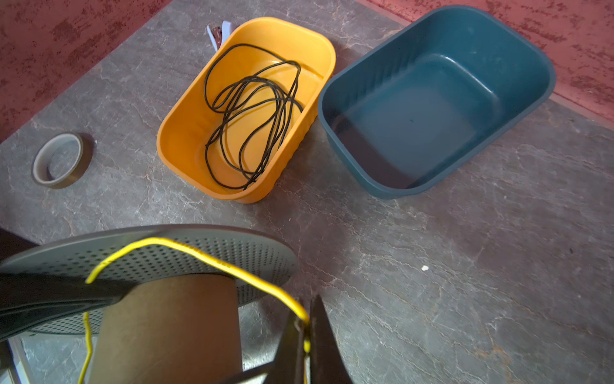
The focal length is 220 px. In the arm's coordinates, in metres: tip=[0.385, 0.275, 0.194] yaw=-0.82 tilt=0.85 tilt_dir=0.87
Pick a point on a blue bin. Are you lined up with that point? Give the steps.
Blue bin: pixel (365, 66)
Where the gripper would land if lowered straight down: (321, 288)
Offset right in the picture ≈ 0.070 m
Offset up in the picture ≈ 0.248 m
Picture right, in the arm's axes = (cos(yaw), sin(yaw)) = (cos(-0.82), sin(-0.82)) = (0.682, -0.731)
Picture up, in the arm's axes = (-sin(yaw), cos(yaw)) = (0.731, 0.682)
Move = offset right * picture right + offset up * picture up = 0.070 * (0.682, -0.731) + 0.248 * (0.731, 0.682) = (0.229, 0.118) m
New position = tip + move = (0.385, 0.275) + (0.229, 0.118) = (0.614, 0.393) m
Distance to move = sqrt(0.229^2 + 0.118^2) = 0.258 m
Lined up (within 0.02 m)? 0.258 >= 0.02, so no
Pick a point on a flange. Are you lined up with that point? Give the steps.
Flange: pixel (221, 244)
Where the gripper would land if lowered straight down: (321, 288)
Offset right in the picture ≈ -0.050 m
Offset up in the picture ≈ 0.030 m
Picture right, in the arm's axes = (cos(yaw), sin(yaw)) = (cos(-0.82), sin(-0.82)) = (0.682, -0.731)
Picture up, in the arm's axes = (-sin(yaw), cos(yaw)) = (0.731, 0.682)
Move = offset right * picture right + offset up * picture up = -0.050 * (0.682, -0.731) + 0.030 * (0.731, 0.682) = (-0.012, 0.057) m
New position = tip + move = (0.385, 0.275) + (-0.012, 0.057) = (0.373, 0.332) m
Distance to move = sqrt((-0.012)^2 + 0.057^2) = 0.058 m
Lined up (within 0.02 m)? 0.058 >= 0.02, so no
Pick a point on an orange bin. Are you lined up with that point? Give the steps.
Orange bin: pixel (185, 133)
Where the gripper would land if lowered straight down: (321, 288)
Offset right in the picture ≈ -0.184 m
Offset up in the picture ≈ 0.193 m
Picture right, in the arm's axes = (cos(yaw), sin(yaw)) = (cos(-0.82), sin(-0.82)) = (0.682, -0.731)
Picture up, in the arm's axes = (-sin(yaw), cos(yaw)) = (0.731, 0.682)
Move = offset right * picture right + offset up * picture up = -0.184 * (0.682, -0.731) + 0.193 * (0.731, 0.682) = (0.016, 0.266) m
New position = tip + move = (0.385, 0.275) + (0.016, 0.266) = (0.401, 0.541) m
Distance to move = sqrt(0.016^2 + 0.266^2) = 0.266 m
Lined up (within 0.02 m)? 0.266 >= 0.02, so no
